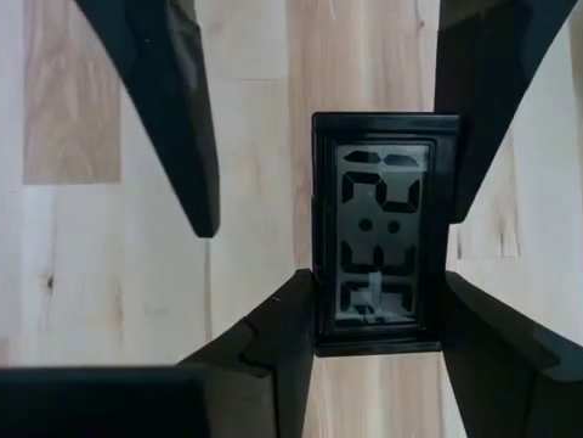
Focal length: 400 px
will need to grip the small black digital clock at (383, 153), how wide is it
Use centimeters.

3.3 centimeters

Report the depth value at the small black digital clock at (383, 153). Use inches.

3.7 inches

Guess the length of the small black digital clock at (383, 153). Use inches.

2.3 inches

